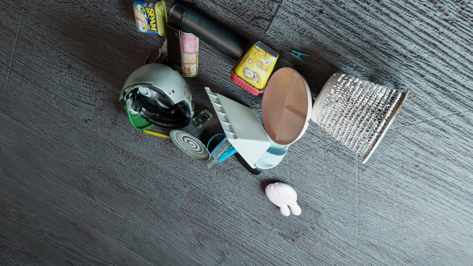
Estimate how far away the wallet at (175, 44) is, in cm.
106.2
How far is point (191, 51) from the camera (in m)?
1.048
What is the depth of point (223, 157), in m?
1.274
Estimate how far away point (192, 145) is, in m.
1.249
